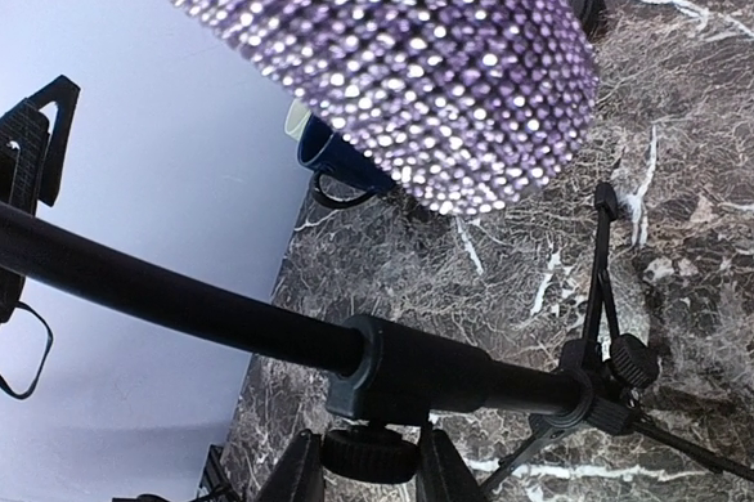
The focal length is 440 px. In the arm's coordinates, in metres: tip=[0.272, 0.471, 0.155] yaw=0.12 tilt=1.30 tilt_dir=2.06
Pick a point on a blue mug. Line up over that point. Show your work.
Blue mug: at (324, 152)
Going straight down, the gripper lands at: (619, 456)
Gap right in the image ≈ -0.139 m
Gap up in the image ≈ 0.262 m
Image right, in the arm's axes = (cos(yaw), sin(yaw)) = (cos(0.12), sin(0.12)) = (0.993, 0.120)
Image up, in the arm's axes = (-sin(yaw), cos(yaw)) = (-0.120, 0.993)
Move = gap right × image right + gap up × image up = -0.139 × (0.993, 0.120) + 0.262 × (-0.120, 0.993) = (-0.169, 0.243) m
New position = tip + move = (0.272, 0.471) + (-0.169, 0.243) = (0.103, 0.714) m
Distance to move = √((-0.169)² + 0.243²) = 0.296 m
Lined up before moving (within 0.02 m)? 0.296 ≥ 0.02, so no
